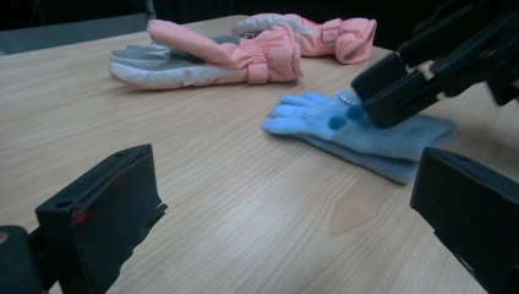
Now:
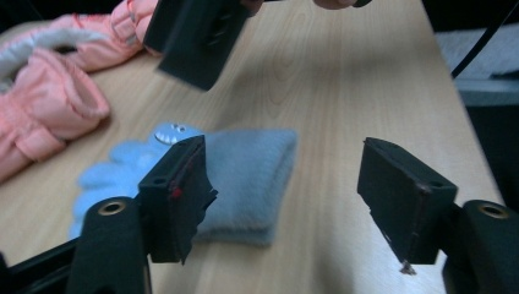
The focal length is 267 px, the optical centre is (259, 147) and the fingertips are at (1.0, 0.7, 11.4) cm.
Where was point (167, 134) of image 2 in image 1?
[349, 98]
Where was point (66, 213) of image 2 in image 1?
[259, 115]
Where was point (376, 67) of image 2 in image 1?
out of view
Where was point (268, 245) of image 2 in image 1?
[405, 184]
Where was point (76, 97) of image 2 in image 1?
[298, 55]
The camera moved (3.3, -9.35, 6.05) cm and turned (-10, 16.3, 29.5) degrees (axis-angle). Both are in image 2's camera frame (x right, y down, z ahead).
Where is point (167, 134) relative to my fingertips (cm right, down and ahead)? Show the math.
Same point in image 1: (349, 98)
Lens distortion: small
Without the rotation = (349, 98) rotated by (10, -16.3, -29.5) degrees = (228, 32)
Parallax in y = 32 − 134 = -102 px
Pixels from centre = 32 − 147 = -115 px
Depth = (focal length × move down − pixels from centre × move ahead) / parallax = (267 × (-9.35) − (-115) × 6.05) / (-102) = (-2496.45 − (-695.75)) / (-102) = -1800.7 / (-102) = 17.7 cm
Right of the camera = (x − centre x) × depth / focal length = (167 − 259) × 17.7 / 267 = -6.1 cm
Down from the camera = (y − centre y) × depth / focal length = (134 − 147) × 17.7 / 267 = -0.9 cm
From the fingertips = (right, down, depth) − fingertips = (-6.1, -0.9, 17.7) − (1.0, 0.7, 11.4) = (-7.1, -1.6, 6.3) cm
Between the fingers? no
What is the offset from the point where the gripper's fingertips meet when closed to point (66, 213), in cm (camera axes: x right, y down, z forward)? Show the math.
Same point in image 1: (259, 115)
Lens distortion: small
Without the rotation = (259, 115) rotated by (10, -16.3, -29.5) degrees = (153, 90)
Parallax in y = 90 − 213 = -123 px
Pixels from centre = 90 − 147 = -57 px
Depth = (focal length × move down − pixels from centre × move ahead) / parallax = (267 × (-9.35) − (-57) × 6.05) / (-123) = (-2496.45 − (-344.85)) / (-123) = -2151.6 / (-123) = 17.5 cm
Right of the camera ≈ -12.8 cm
Down from the camera ≈ 4.4 cm
From the fingertips = (right, down, depth) − fingertips = (-12.8, 4.4, 17.5) − (1.0, 0.7, 11.4) = (-13.8, 3.7, 6.1) cm
Between the fingers? no
